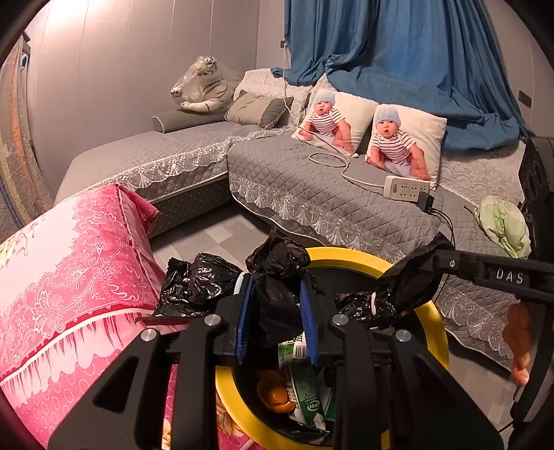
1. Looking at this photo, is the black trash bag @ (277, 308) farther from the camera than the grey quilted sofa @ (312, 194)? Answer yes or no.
no
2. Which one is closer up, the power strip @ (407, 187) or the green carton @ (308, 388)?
green carton
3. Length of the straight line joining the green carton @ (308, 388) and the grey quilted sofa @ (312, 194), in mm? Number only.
623
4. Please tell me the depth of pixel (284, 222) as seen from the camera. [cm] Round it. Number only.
90
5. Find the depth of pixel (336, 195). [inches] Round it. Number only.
27
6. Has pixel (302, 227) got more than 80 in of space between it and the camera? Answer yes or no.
no
